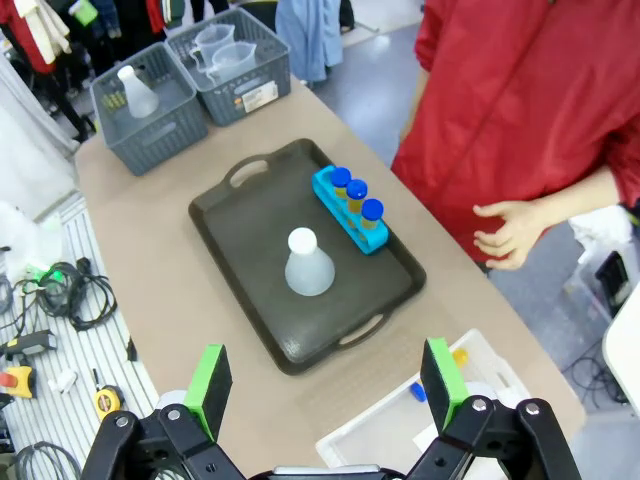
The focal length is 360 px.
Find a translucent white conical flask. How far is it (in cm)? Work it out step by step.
Location: (310, 270)
Opposite edges: (287, 262), (332, 262)
Size in pixels = 332 - 287 = 45 px
Physical size ~ 7.1 cm
Depth = focal length * physical size / size in pixels = 360 * 7.1 / 45 = 56.8 cm
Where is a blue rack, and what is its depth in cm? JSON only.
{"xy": [370, 240], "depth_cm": 59.0}
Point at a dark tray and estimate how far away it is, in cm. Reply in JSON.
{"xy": [245, 220], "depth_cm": 67.9}
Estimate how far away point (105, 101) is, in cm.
79.7
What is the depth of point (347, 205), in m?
0.602
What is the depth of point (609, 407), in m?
1.212
